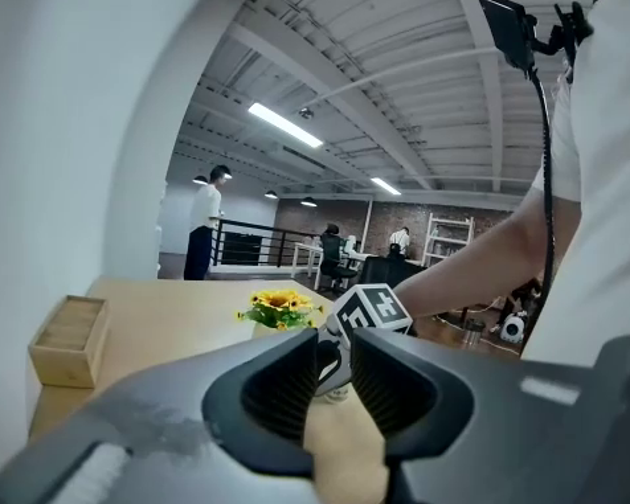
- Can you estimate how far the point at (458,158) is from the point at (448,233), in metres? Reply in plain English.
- About 1.67 meters.
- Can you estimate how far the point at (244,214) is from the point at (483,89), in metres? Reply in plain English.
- About 4.94 meters.
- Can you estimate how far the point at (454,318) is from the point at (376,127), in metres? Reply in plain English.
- About 3.23 meters.
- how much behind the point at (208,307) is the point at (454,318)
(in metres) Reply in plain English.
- By about 2.23 meters.
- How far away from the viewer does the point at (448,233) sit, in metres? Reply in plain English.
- 3.71 meters.
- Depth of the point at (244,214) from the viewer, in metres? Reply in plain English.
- The depth is 4.69 meters.
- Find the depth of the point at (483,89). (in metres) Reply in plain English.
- About 1.20 meters from the camera.
